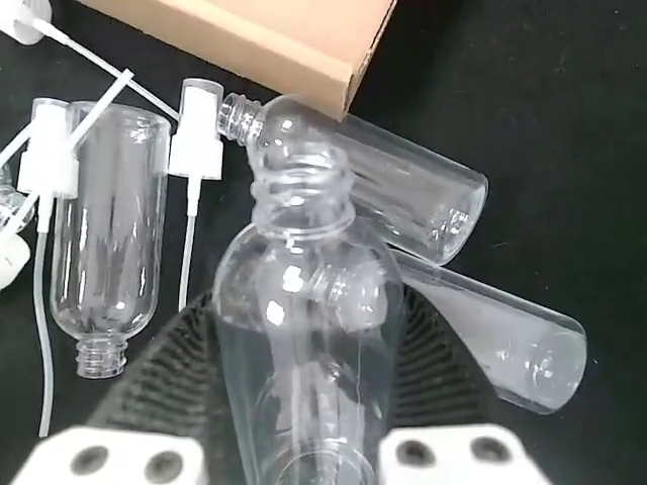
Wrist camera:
**Question:** How far off is the spot at (593, 22) from whoever took this picture in millimeters? A rough figure will do. Say it as you would aloud.
**Answer:** Two hundred five millimetres.

**Question:** Would you say the spot at (63, 321) sits under 100 millimetres away from the camera?
**Answer:** No.

**Question:** From the camera, how far is the spot at (80, 143) in millimeters? A rough figure will do. Say it as you would aloud.
**Answer:** One hundred eighty-eight millimetres.

**Question:** How much more distant from the viewpoint is the spot at (586, 458) than the spot at (435, 404) in millimeters? A rough figure will do. Say it as you would aloud.
**Answer:** One hundred thirteen millimetres.

